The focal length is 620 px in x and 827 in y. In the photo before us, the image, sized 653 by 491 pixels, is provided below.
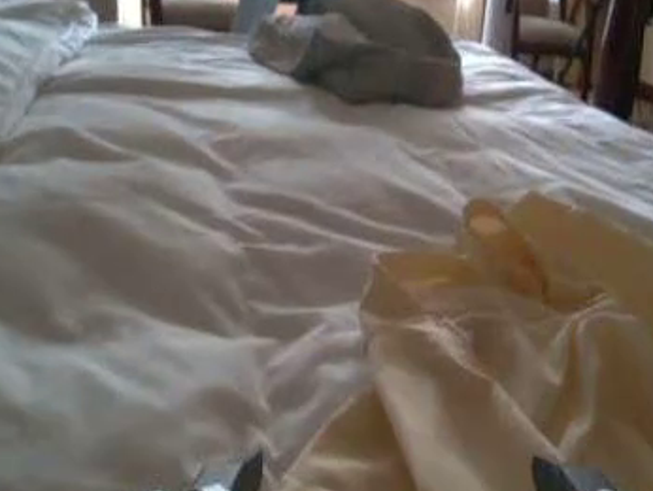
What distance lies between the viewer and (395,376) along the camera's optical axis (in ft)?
1.330

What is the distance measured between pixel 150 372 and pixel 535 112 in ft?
2.921

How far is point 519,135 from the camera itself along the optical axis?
928mm

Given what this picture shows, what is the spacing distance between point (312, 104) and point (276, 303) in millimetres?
575

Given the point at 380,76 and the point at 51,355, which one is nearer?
the point at 51,355

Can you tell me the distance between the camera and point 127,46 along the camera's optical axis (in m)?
1.305

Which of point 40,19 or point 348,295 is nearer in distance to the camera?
point 348,295

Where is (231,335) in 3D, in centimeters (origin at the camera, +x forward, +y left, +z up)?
(50.1, 7.6, -5.4)

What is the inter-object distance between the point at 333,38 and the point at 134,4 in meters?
2.483

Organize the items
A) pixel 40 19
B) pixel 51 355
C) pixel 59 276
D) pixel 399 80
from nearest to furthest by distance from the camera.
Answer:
pixel 51 355 → pixel 59 276 → pixel 399 80 → pixel 40 19

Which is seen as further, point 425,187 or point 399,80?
point 399,80

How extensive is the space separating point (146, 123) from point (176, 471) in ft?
1.753

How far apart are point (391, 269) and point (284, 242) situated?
137mm

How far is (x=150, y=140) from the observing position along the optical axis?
78.1cm

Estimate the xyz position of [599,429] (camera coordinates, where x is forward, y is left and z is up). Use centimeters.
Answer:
(39.0, -18.0, -9.1)

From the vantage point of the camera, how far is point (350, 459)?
37.5 centimetres

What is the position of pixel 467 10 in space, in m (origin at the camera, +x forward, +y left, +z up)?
(4.563, -1.062, 1.322)

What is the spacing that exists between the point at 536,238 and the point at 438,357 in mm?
202

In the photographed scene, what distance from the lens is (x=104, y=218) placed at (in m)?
0.594

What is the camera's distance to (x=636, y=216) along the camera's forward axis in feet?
2.251

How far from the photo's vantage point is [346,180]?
2.423 feet

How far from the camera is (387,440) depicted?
38.9 centimetres

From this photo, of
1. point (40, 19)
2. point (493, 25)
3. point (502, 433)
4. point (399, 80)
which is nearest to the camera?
point (502, 433)
